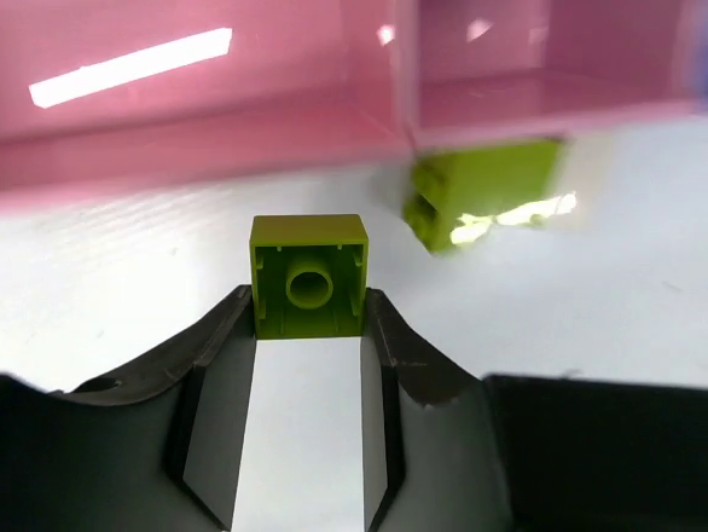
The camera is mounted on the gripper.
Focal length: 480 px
**Question:** Straight-line check: does the pink bin @ (177, 109) lie within 10 cm of the fingertips? Return a boolean.
**Answer:** True

**Question:** Could you check if the pink bin @ (177, 109) is to the left or right of the small yellow-green plastic brick @ (308, 260) in this image?
**Answer:** Left.

**Question:** The small yellow-green plastic brick @ (308, 260) doesn't move. Which direction in the frame, up or down, does the pink bin @ (177, 109) have to travel to reach it?
**Answer:** Down.

